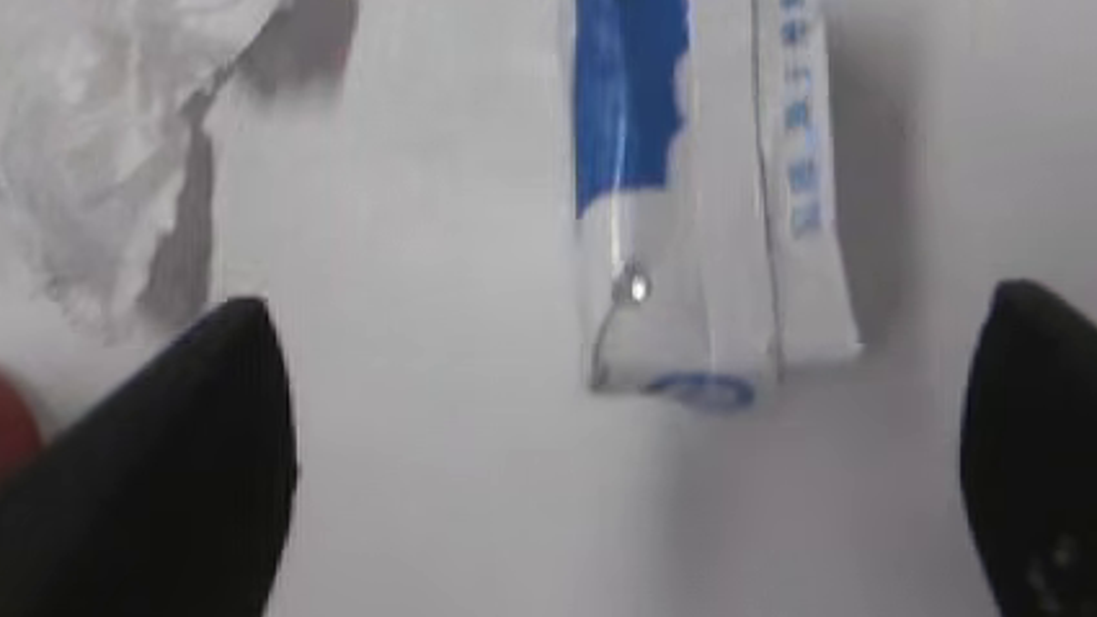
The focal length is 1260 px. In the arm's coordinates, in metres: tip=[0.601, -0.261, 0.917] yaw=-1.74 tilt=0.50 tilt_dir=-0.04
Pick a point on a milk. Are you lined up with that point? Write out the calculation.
Milk: pixel (698, 153)
Spot straight below the gripper: (646, 362)
Gap right in the image ~ 0.007 m
Gap up in the image ~ 0.025 m
Image right, in the arm's axes = (cos(yaw), sin(yaw)) = (cos(-1.74), sin(-1.74)) = (-0.168, -0.986)
Image up, in the arm's axes = (-sin(yaw), cos(yaw)) = (0.986, -0.168)
Move = gap right * image right + gap up * image up = 0.007 * (-0.168, -0.986) + 0.025 * (0.986, -0.168) = (0.023, -0.011) m
Goal = tip + move = (0.601, -0.261) + (0.023, -0.011) = (0.624, -0.272) m
Distance to move = sqrt(0.023**2 + (-0.011)**2) = 0.025 m
Lined up (within 0.02 m)? 0.025 >= 0.02, so no
